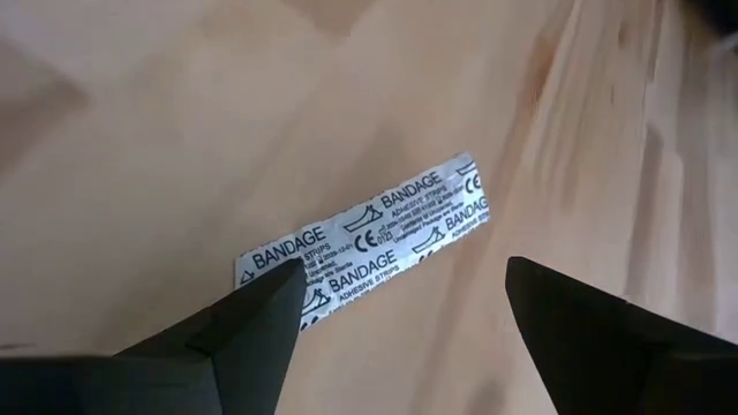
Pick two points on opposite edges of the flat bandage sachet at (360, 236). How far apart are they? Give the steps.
Actual size: about 2.5 cm
Edges: (348, 209), (382, 282)
Apparent size = sqrt((382 - 348)^2 + (282 - 209)^2) = 81 px
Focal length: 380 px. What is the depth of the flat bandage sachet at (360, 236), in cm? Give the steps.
Depth = focal length * actual size / apparent size = 380 * 2.5 / 81 = 11.7 cm
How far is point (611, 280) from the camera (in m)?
0.176
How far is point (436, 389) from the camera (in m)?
0.116
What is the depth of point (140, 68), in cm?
9.3
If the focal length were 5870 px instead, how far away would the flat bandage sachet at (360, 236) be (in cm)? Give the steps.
Depth = focal length * actual size / apparent size = 5870 * 2.5 / 81 = 181.2 cm
